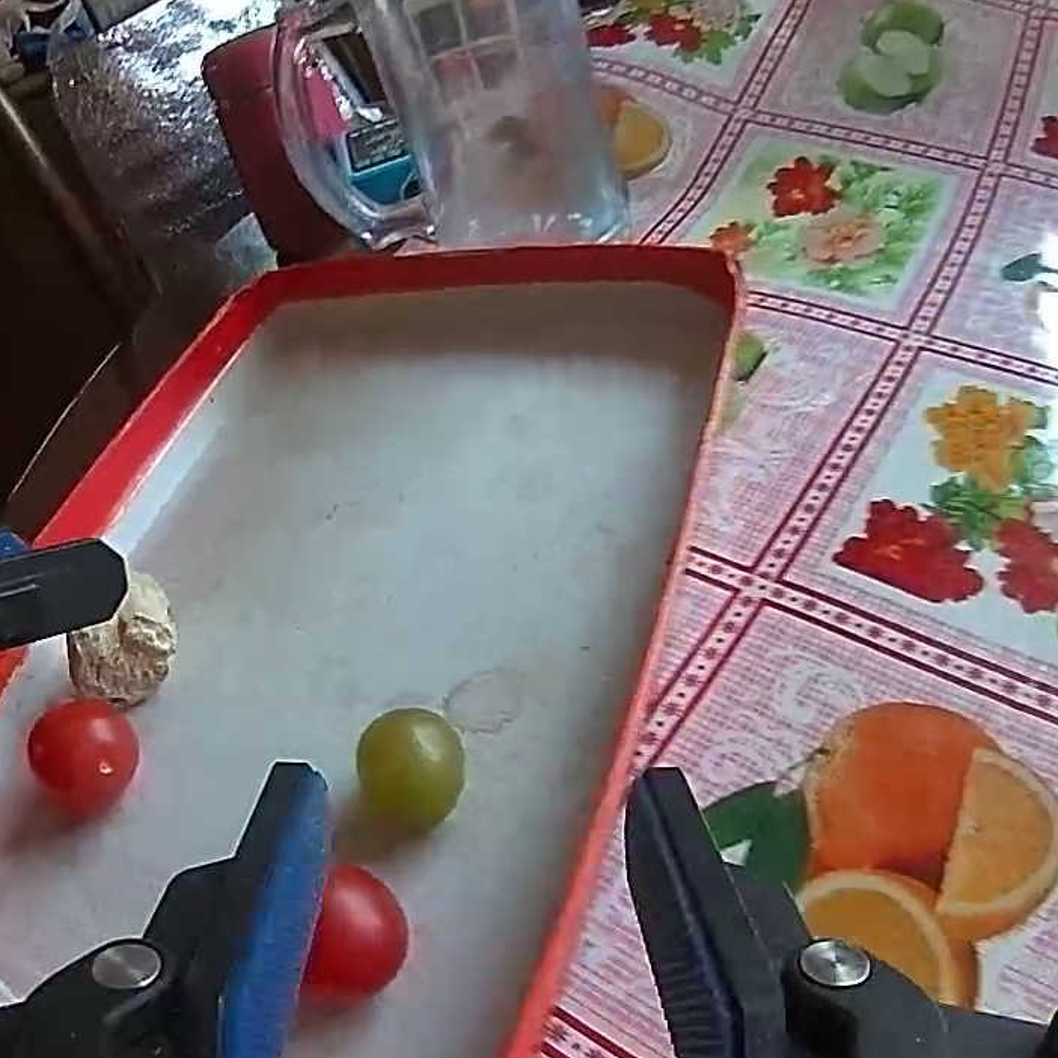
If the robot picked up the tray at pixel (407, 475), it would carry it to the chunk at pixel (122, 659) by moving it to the left in the frame.
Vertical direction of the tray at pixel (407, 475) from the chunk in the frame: up
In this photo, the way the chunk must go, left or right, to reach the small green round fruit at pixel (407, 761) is right.
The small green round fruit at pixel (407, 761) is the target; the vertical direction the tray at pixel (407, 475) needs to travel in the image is down.
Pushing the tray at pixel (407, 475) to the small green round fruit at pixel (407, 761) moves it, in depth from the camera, closer
